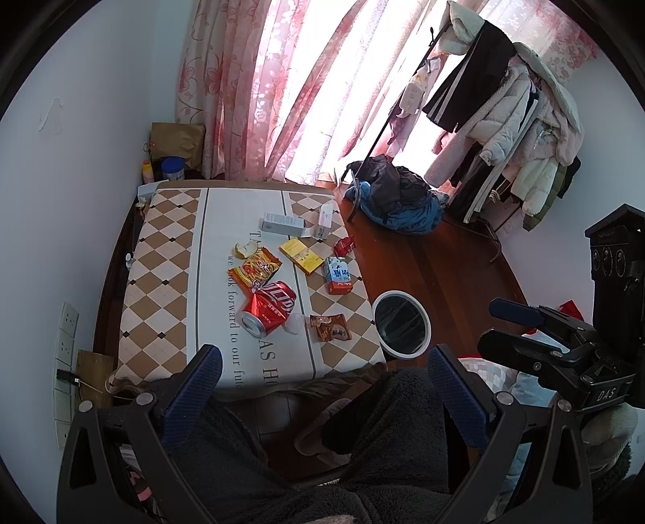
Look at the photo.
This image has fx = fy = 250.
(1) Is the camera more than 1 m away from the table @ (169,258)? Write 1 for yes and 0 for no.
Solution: 0
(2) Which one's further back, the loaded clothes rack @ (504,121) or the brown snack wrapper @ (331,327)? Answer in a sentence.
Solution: Of the pair the loaded clothes rack @ (504,121) and the brown snack wrapper @ (331,327), the one farther out is the loaded clothes rack.
